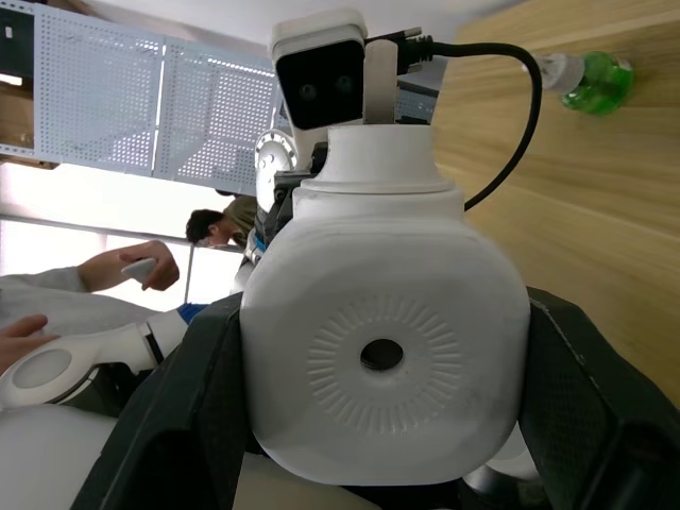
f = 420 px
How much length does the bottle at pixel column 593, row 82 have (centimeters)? 6.8
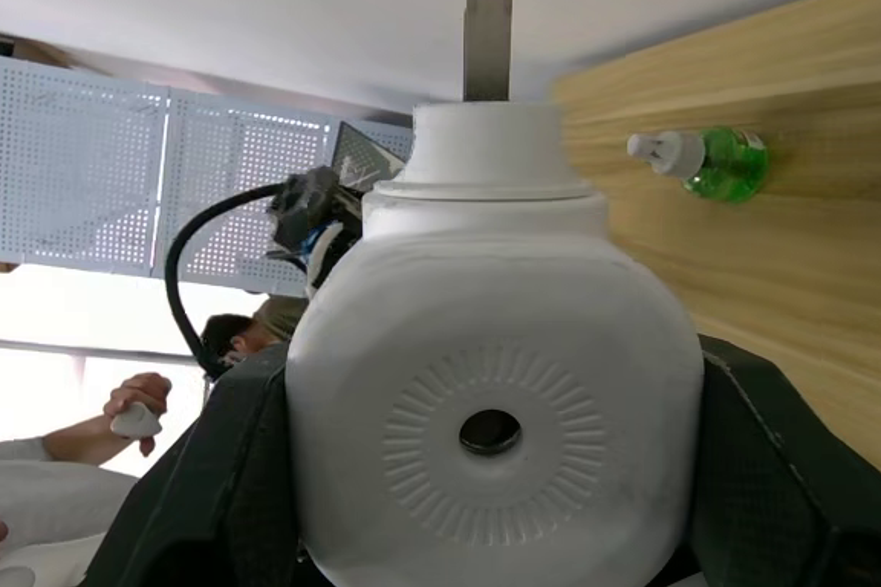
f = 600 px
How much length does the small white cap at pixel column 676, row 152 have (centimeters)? 4.2
